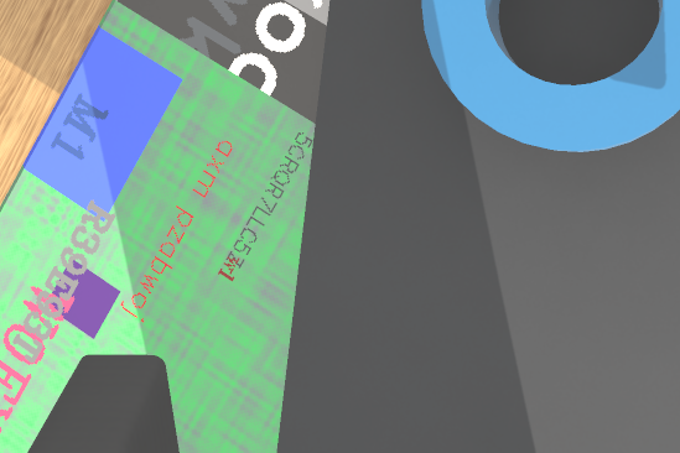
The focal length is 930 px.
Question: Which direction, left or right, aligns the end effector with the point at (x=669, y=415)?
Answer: For the point at (x=669, y=415), it's right.

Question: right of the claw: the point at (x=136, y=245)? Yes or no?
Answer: no

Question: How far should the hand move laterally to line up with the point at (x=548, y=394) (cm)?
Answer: I'd say 1.9 cm right.

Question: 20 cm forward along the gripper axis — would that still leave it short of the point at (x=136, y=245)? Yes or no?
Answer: no

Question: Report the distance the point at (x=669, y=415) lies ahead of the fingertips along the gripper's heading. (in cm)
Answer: Close to 5.4 cm.

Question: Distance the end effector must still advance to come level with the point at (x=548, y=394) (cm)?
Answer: Approximately 6.0 cm.

